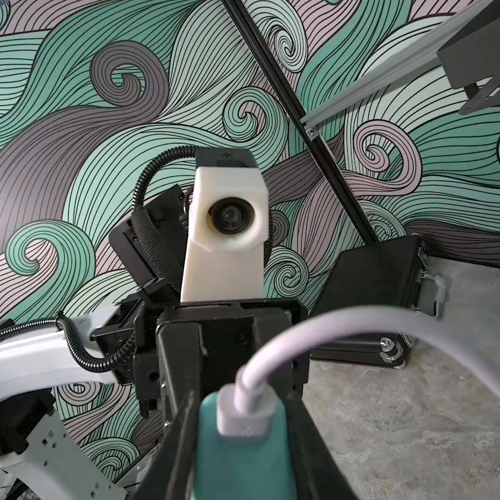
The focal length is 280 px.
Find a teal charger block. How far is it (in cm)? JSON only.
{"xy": [240, 469], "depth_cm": 6.9}
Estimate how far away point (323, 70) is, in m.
0.598
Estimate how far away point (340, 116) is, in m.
0.642
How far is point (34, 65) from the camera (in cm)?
59.3
